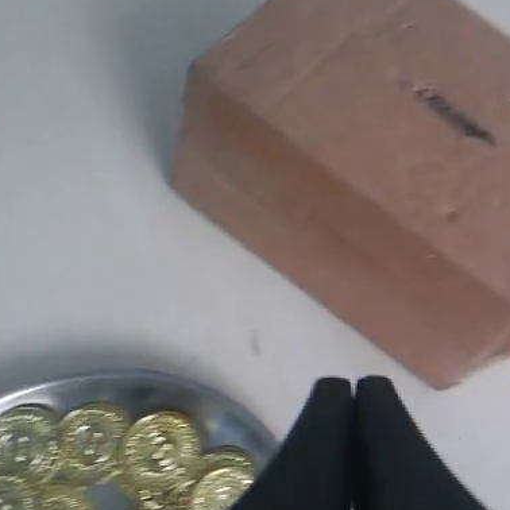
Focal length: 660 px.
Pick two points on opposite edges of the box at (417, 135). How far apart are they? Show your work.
Actual size ≈ 16.6 cm
Endpoints: (307, 292), (494, 28)
Apparent size = √((494 − 307)² + (292 − 28)²) = 324 px
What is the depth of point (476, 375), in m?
0.373
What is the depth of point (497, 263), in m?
0.279
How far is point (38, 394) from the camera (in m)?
0.295
